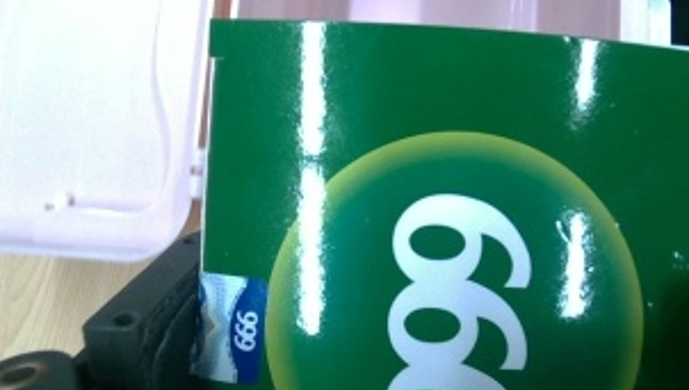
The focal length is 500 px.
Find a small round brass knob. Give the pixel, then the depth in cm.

not in the image

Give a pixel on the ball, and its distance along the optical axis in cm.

not in the image

